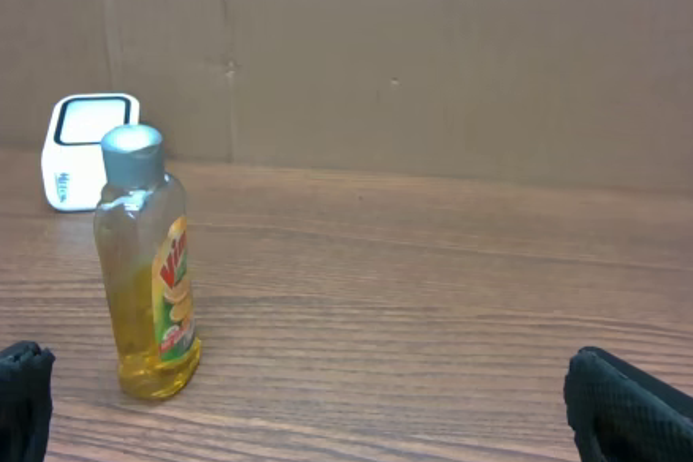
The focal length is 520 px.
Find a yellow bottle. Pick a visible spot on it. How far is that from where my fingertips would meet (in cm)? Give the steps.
Where the fingertips would meet: at (320, 371), depth ≈ 9.5 cm
Yellow bottle: at (141, 238), depth ≈ 27.5 cm
Ahead = object depth - fingertip depth = 27.5 - 9.5 = 18.0 cm
Right of the fingertips ≈ -9.6 cm
Down from the fingertips ≈ -0.5 cm
Distance = √(ahead² + right² + down²) = √(18.0² + (-9.6)² + (-0.5)²) = 20.4 cm
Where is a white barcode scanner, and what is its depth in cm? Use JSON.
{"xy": [89, 114], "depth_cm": 54.7}
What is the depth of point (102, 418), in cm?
29.9
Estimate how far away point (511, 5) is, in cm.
53.7
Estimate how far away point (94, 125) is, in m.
0.535
